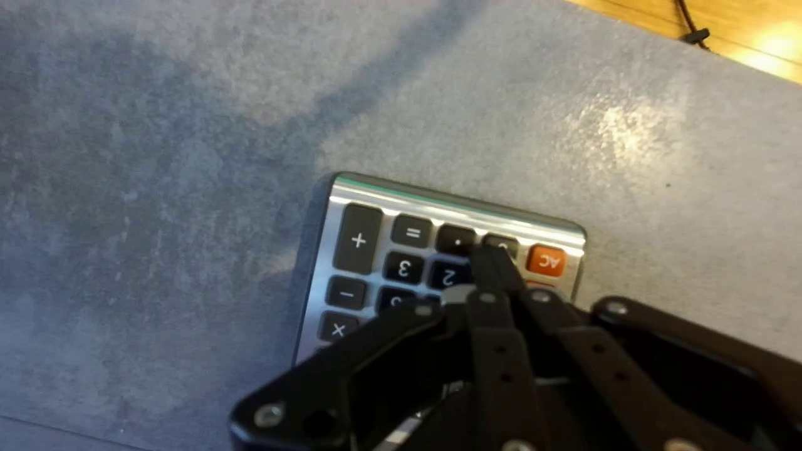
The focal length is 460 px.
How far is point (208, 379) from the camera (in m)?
0.19
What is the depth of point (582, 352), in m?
0.10
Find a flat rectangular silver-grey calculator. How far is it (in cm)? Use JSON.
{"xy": [427, 255], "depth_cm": 17.5}
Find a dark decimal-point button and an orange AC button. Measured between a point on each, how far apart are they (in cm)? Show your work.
Dark decimal-point button: pixel (457, 240), depth ≈ 17.4 cm
Orange AC button: pixel (546, 261), depth ≈ 17.7 cm
Offset in the image plane ≈ 3.6 cm
Depth offset = 17.7 - 17.4 = 0.3 cm
Total distance = √(offset in the image plane² + depth offset²) = √(3.6² + 0.3²) = 3.6 cm
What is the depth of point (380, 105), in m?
0.18
